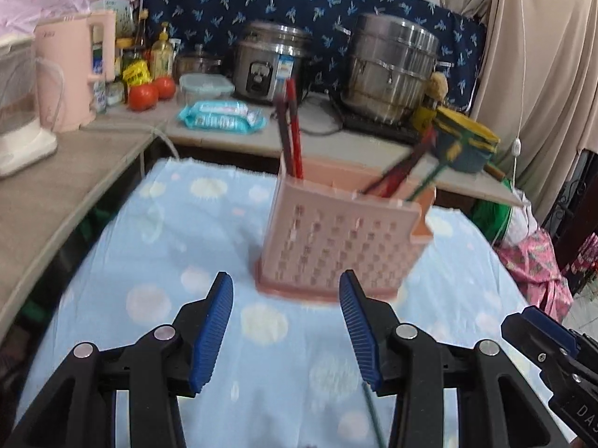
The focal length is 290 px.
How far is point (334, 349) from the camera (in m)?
0.263
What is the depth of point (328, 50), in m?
1.011
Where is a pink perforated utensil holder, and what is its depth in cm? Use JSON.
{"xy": [326, 230], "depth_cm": 26.2}
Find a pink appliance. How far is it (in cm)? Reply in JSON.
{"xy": [63, 38], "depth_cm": 35.0}
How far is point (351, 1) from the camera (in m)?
0.875
